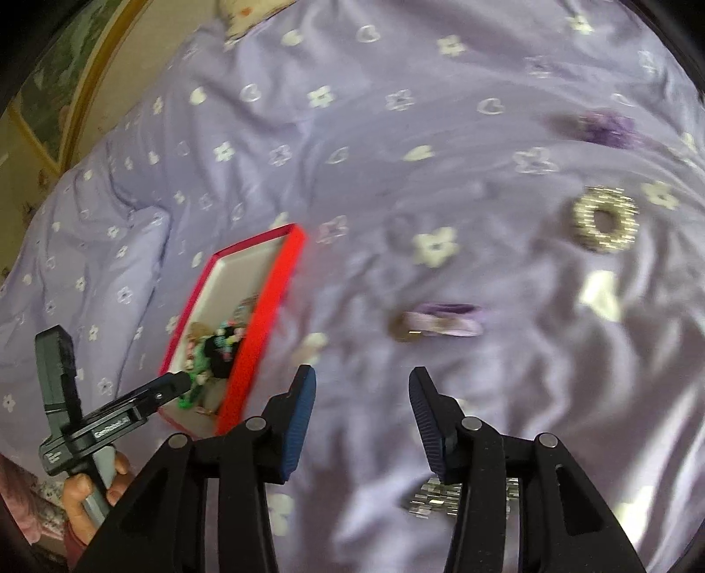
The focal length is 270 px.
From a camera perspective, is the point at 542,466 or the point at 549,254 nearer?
the point at 542,466

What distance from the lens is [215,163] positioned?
47.5cm

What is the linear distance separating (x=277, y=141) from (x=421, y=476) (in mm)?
545

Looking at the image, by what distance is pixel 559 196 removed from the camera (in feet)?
0.566

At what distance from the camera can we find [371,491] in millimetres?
128

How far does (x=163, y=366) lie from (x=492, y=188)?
19.28 inches

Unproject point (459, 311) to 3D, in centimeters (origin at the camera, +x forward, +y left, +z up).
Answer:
(16.7, -6.5, -0.6)

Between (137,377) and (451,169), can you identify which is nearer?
(451,169)

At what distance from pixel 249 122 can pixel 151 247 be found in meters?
0.459

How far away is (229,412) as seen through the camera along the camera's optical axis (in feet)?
0.728

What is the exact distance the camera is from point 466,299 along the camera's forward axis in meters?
0.181

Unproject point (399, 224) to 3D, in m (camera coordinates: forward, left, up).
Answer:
(0.260, -0.041, 0.078)

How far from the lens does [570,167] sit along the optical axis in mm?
178

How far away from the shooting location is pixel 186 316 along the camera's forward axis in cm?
38.2

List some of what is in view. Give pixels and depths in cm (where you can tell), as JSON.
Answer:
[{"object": "purple hair clip", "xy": [440, 324], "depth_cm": 16.3}, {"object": "pale beaded ring", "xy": [606, 221]}, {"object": "box", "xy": [264, 309], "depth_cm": 27.9}]

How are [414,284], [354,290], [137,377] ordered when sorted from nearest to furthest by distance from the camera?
[414,284], [354,290], [137,377]

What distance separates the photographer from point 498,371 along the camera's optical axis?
145mm

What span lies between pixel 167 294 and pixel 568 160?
2.497 feet
